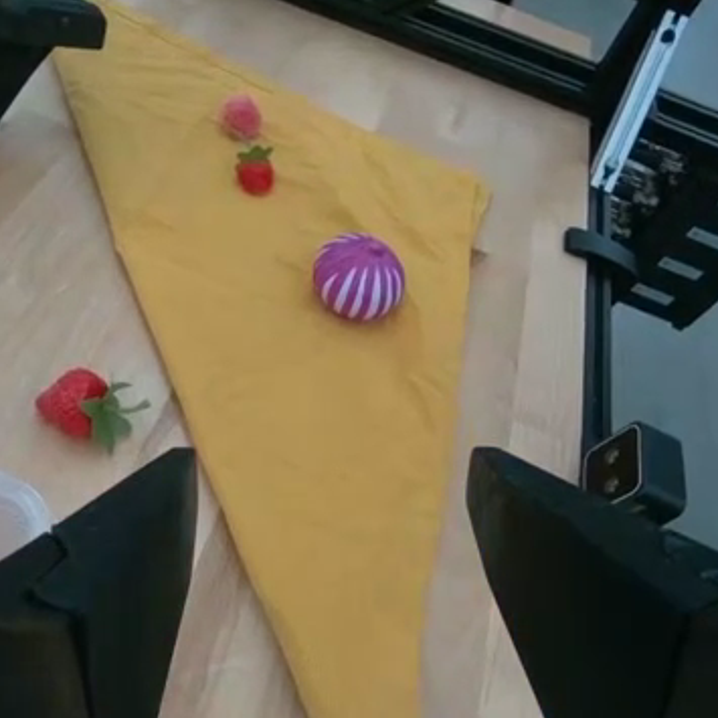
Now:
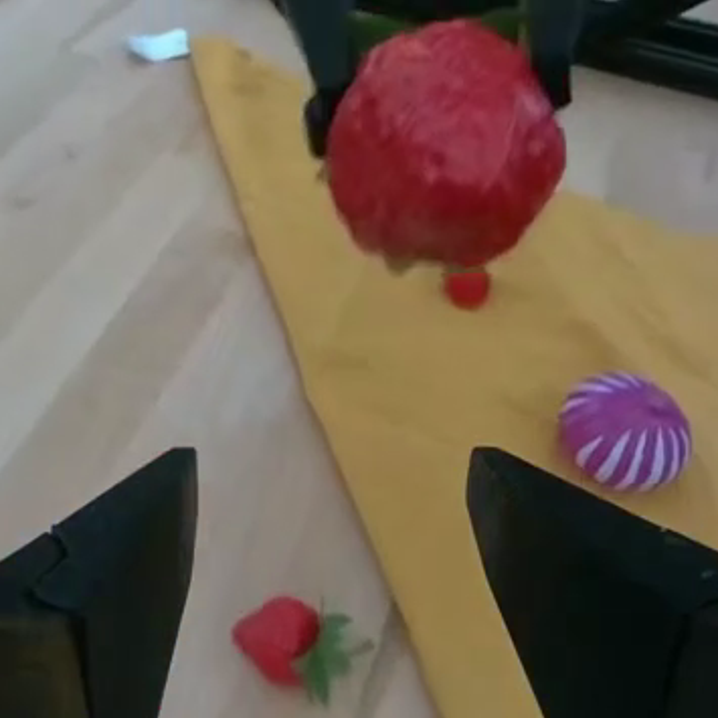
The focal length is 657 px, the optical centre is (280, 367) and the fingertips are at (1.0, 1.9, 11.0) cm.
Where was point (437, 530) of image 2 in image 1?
[212, 342]
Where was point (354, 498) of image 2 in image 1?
[147, 316]
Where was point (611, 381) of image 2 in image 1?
[350, 236]
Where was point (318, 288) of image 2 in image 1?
[132, 169]
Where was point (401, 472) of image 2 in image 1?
[187, 301]
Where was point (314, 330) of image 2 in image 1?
[126, 198]
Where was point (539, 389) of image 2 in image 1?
[303, 252]
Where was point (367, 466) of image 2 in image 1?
[159, 295]
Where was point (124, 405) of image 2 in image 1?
out of view
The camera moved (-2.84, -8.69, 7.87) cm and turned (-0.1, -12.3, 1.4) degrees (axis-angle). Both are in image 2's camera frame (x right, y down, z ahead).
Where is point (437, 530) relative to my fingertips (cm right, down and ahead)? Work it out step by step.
In image 1: (212, 342)
Lens distortion: small
With the camera's turn undone = (212, 342) rotated by (0.1, 12.3, -1.4) degrees = (353, 341)
Disparity in y = 341 - 530 = -189 px
Pixels from centre = 341 - 367 = -26 px
Depth = (focal length * move down - pixels from centre * move ahead) / disparity = (657 * (-8.69) - (-26) * 7.87) / (-189) = (-5709.33 - (-204.62)) / (-189) = -5504.71 / (-189) = 29.1 cm
Right of the camera = (x - centre x) * depth / focal length = (437 - 280) * 29.1 / 657 = 7.0 cm
Down from the camera = (y - centre y) * depth / focal length = (530 - 367) * 29.1 / 657 = 7.2 cm
Offset = (right, down, depth) - fingertips = (7.0, 7.2, 29.1) - (1.0, 1.9, 11.0) = (6.0, 5.3, 18.1) cm
Would the fingertips close on that exact spot? no
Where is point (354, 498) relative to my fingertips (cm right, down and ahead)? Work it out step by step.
In image 1: (147, 316)
Lens distortion: small
With the camera's turn undone = (147, 316) rotated by (0.1, 12.3, -1.4) degrees = (289, 317)
Disparity in y = 317 - 498 = -181 px
Pixels from centre = 317 - 367 = -50 px
Depth = (focal length * move down - pixels from centre * move ahead) / disparity = (657 * (-8.69) - (-50) * 7.87) / (-181) = (-5709.33 - (-393.5)) / (-181) = -5315.83 / (-181) = 29.4 cm
Right of the camera = (x - centre x) * depth / focal length = (354 - 280) * 29.4 / 657 = 3.3 cm
Down from the camera = (y - centre y) * depth / focal length = (498 - 367) * 29.4 / 657 = 5.9 cm
Offset = (right, down, depth) - fingertips = (3.3, 5.9, 29.4) - (1.0, 1.9, 11.0) = (2.3, 4.0, 18.4) cm
Would the fingertips close on that exact spot? no
